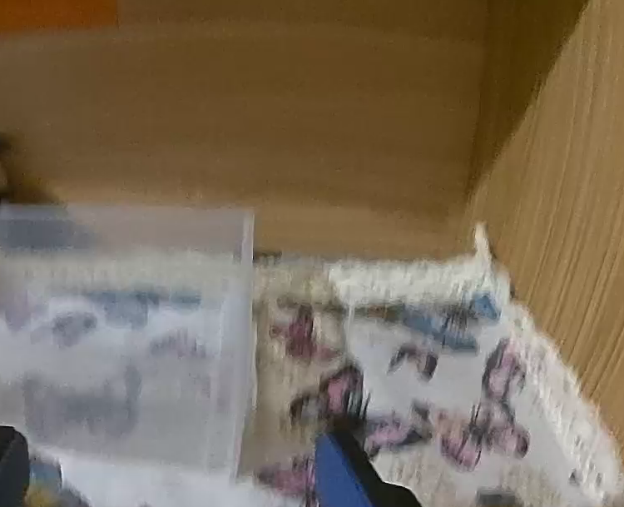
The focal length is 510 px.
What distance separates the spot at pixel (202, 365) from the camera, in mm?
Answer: Approximately 204 mm
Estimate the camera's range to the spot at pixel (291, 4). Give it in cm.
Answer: Approximately 39.2 cm
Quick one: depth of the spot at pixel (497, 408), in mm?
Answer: Approximately 311 mm
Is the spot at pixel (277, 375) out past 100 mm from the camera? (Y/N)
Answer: Y
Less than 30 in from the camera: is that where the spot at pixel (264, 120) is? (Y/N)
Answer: Y
